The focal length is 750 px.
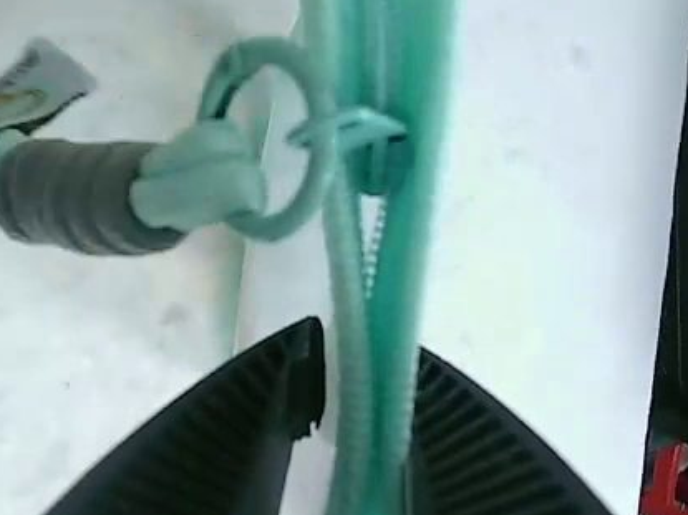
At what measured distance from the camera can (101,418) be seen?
268mm

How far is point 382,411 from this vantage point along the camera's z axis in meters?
0.11

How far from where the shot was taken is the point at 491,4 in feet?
1.17

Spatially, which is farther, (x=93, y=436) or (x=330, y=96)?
(x=93, y=436)

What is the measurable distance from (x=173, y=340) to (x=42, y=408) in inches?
1.90

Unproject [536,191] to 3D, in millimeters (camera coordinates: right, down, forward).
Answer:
(105, -36, 400)

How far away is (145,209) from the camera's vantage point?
0.379ft

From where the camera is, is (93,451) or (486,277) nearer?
(93,451)

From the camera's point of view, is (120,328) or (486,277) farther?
(486,277)

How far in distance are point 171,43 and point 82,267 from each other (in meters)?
0.08

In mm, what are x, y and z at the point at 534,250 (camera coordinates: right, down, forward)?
(105, -4, 407)

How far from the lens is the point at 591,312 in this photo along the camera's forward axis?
450 mm

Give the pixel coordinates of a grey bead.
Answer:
(82,191)

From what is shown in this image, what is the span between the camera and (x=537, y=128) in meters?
0.39

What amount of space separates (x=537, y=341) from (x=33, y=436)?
270mm

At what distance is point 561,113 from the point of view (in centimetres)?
40.3

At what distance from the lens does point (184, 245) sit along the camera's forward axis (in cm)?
27.6

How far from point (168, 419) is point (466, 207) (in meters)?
0.28
